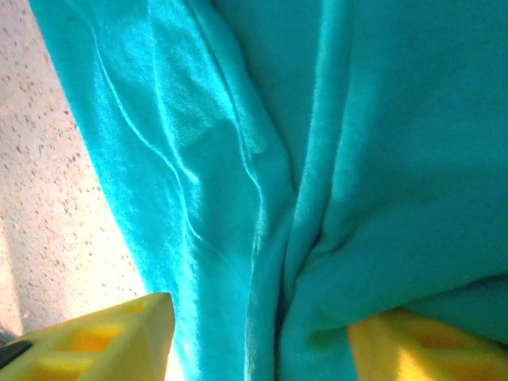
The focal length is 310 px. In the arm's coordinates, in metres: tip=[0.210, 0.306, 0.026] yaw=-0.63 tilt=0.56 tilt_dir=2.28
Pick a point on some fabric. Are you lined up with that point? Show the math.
Fabric: at (298, 156)
Going straight down, the gripper lands at: (259, 309)
Error right in the image ≈ 0.005 m
Error up in the image ≈ 0.044 m
Image right, in the arm's axes = (cos(yaw), sin(yaw)) = (cos(-0.63), sin(-0.63)) = (0.808, -0.589)
Image up, in the arm's axes = (-sin(yaw), cos(yaw)) = (0.589, 0.808)
Move = error right · image right + error up · image up = 0.005 · (0.808, -0.589) + 0.044 · (0.589, 0.808) = (0.030, 0.033) m
Target = tip + move = (0.210, 0.306) + (0.030, 0.033) = (0.240, 0.339) m
Distance to move = √(0.030² + 0.033²) = 0.045 m
Lined up (within 0.02 m)? 0.045 ≥ 0.02, so no
